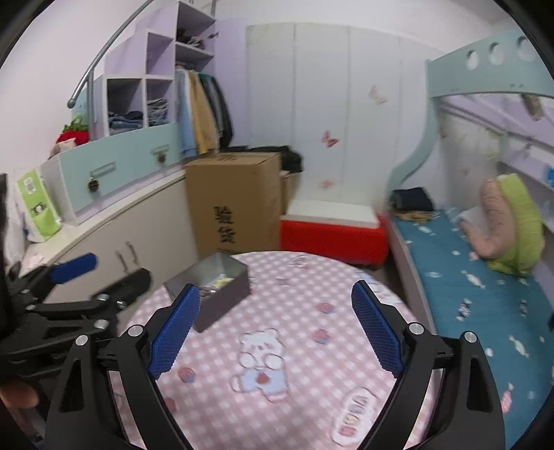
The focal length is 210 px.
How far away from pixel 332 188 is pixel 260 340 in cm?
147.5

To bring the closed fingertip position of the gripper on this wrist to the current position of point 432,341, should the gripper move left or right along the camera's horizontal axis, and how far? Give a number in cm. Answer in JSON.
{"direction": "right", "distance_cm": 6.2}

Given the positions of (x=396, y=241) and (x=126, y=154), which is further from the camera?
(x=396, y=241)

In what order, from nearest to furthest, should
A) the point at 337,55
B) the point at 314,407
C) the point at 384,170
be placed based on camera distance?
the point at 314,407
the point at 337,55
the point at 384,170

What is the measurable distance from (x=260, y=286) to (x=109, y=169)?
2.602 feet

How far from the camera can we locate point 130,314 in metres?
0.74

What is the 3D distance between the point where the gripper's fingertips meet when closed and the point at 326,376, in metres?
0.24

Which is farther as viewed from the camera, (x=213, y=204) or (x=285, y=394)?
(x=213, y=204)

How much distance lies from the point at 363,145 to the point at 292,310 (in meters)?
1.42

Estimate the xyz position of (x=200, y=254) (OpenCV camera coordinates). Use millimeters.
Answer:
(-454, 150, 1292)

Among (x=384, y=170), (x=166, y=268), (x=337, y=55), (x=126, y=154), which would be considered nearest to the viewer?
(x=126, y=154)

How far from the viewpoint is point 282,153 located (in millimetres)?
1298

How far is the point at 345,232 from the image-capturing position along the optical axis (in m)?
1.37

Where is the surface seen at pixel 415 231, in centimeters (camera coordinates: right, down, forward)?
(91.3, 0.2, 116.0)

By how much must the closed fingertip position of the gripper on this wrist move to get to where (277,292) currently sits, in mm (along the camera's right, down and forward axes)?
(8, 89, 297)

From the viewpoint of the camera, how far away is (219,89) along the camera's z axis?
4.074 ft

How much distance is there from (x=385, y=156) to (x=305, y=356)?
1.54m

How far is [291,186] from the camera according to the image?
4.970 ft

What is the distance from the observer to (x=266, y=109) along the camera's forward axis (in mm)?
1426

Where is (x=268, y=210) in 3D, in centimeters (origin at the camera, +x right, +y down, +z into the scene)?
(-2.2, -10.3, 110.0)

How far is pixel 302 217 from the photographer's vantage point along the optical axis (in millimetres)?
1456

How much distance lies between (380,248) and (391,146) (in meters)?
0.76

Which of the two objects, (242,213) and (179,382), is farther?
(242,213)

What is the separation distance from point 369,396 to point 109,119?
45.88 inches

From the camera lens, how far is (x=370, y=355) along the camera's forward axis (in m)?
0.28

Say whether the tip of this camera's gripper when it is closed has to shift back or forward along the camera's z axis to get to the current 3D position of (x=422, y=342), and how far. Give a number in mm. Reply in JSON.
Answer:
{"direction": "back", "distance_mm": 70}

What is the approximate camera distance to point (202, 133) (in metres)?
1.12
